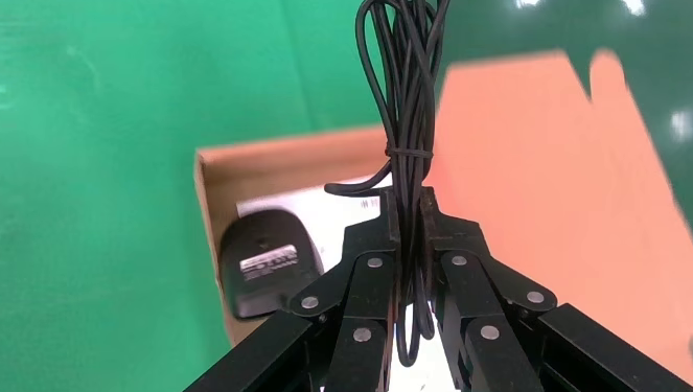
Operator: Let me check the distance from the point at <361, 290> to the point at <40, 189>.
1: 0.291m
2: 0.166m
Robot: 1
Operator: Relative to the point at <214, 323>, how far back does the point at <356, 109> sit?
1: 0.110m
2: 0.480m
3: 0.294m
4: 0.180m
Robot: 1
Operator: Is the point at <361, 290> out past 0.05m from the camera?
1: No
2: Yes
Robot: 2
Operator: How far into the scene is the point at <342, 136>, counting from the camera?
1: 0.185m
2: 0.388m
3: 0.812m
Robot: 2
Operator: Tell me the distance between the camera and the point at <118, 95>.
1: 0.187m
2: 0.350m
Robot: 2
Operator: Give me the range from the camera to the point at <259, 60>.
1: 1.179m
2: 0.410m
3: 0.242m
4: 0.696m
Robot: 2
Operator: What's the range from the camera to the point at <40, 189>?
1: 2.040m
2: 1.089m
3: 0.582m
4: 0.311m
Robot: 4
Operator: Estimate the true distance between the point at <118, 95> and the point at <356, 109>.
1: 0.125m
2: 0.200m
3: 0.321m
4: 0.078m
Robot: 2
